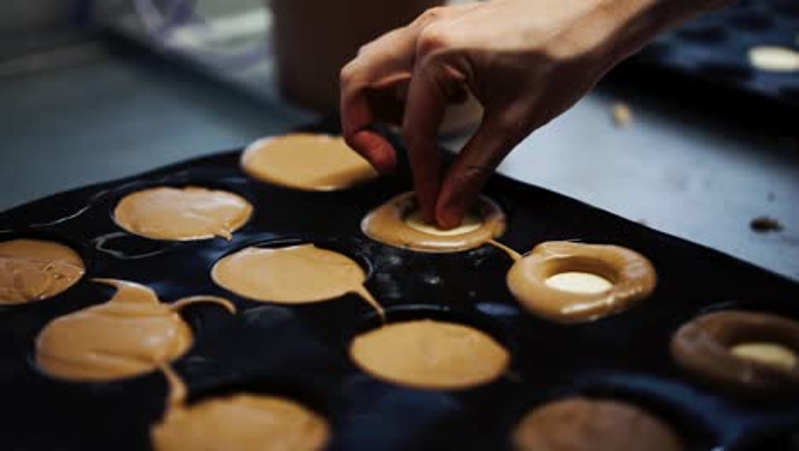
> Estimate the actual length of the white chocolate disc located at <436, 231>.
37 millimeters, roughly.
